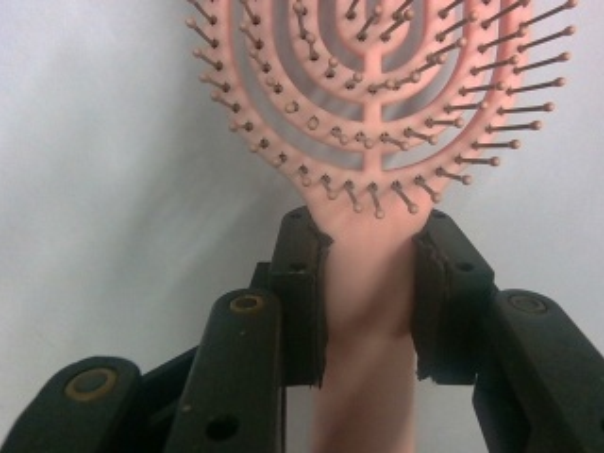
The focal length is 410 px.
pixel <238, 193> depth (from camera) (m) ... 0.127
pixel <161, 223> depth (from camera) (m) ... 0.129
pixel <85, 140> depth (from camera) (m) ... 0.127
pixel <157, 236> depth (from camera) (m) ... 0.130
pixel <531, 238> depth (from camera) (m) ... 0.127
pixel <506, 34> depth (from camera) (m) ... 0.075
